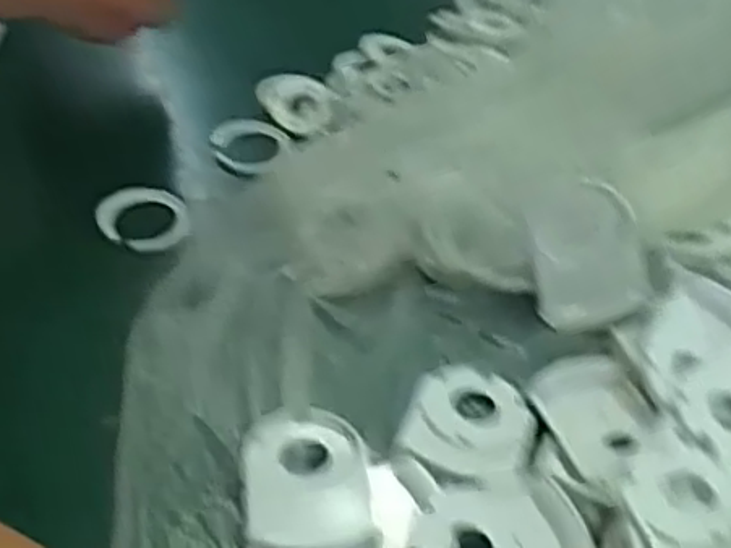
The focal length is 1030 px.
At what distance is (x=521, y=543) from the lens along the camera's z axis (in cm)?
45.4

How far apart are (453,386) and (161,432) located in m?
0.151

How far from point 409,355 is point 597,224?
5.31 inches

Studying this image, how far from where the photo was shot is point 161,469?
18.05 inches

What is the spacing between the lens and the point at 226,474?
1.528ft

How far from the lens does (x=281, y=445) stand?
48.4 cm

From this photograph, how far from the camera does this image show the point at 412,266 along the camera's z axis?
57.7cm

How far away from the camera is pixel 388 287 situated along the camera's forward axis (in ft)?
1.888

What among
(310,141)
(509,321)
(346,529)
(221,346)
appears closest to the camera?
(346,529)

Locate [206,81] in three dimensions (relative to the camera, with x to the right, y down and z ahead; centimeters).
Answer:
(-11.8, -14.3, 76.6)

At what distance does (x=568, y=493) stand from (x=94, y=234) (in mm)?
296

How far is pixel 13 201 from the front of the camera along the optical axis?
627 millimetres

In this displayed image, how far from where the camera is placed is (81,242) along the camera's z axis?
0.578 meters

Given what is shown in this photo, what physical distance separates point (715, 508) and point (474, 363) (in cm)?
14.9

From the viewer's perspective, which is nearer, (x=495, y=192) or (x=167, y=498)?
(x=167, y=498)

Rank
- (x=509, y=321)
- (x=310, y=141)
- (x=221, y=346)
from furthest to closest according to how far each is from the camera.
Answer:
(x=310, y=141) > (x=509, y=321) > (x=221, y=346)

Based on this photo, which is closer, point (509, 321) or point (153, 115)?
point (509, 321)

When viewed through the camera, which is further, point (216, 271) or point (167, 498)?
point (216, 271)

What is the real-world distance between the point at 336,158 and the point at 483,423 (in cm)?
20.0

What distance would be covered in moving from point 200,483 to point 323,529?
6.2 cm

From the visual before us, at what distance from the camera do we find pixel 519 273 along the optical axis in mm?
586

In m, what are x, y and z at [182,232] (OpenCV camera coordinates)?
(-0.106, -0.024, 0.596)

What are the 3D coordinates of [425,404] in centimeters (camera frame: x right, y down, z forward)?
(3.0, 6.6, 52.1)
